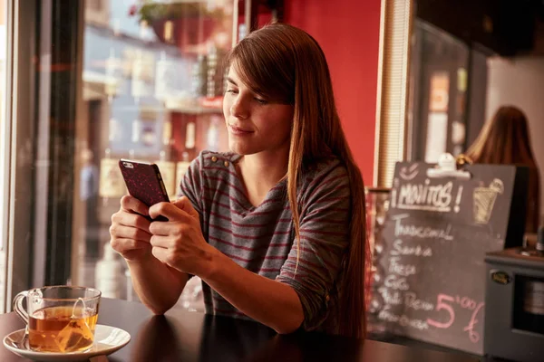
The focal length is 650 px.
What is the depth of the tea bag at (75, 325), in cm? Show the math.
Edges: (84, 300), (59, 350)
Real span ≈ 7.8 cm
Span in the image = √((84 − 59)² + (350 − 300)²) = 56 px
Depth = focal length × real span ÷ span in the image = 650 × 7.8 ÷ 56 = 90.5 cm
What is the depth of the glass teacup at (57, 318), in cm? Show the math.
Edges: (14, 310), (98, 310)
Real span ≈ 11.9 cm
Span in the image = 98 − 14 = 84 px
Depth = focal length × real span ÷ span in the image = 650 × 11.9 ÷ 84 = 92.1 cm
